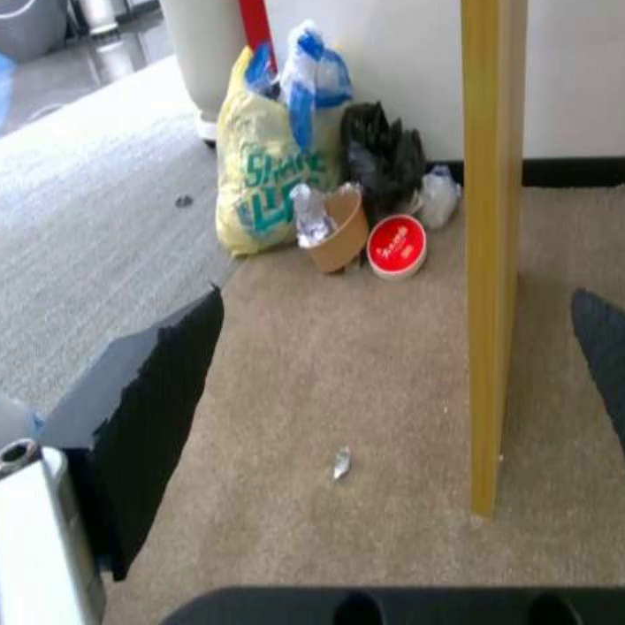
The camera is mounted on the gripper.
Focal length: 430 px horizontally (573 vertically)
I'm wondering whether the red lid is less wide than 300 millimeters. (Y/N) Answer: Y
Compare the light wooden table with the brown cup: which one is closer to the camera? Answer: the light wooden table
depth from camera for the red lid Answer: 835 millimeters
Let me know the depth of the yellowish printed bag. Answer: 895 millimeters
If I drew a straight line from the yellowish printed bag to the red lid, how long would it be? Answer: 297 millimeters
